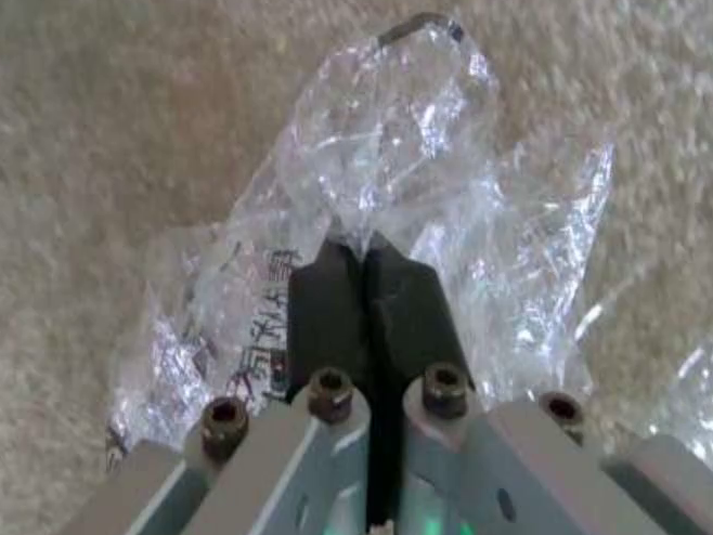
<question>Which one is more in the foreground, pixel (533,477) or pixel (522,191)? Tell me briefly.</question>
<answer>Closer: pixel (533,477)</answer>
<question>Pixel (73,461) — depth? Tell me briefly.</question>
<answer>It's about 5.7 inches away.</answer>
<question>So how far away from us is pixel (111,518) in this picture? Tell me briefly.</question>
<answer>Around 2.6 inches.</answer>
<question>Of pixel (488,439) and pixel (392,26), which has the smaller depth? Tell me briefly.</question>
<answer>Pixel (488,439) is closer to the camera.</answer>
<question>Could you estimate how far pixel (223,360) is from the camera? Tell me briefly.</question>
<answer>About 5.2 inches from the camera.</answer>
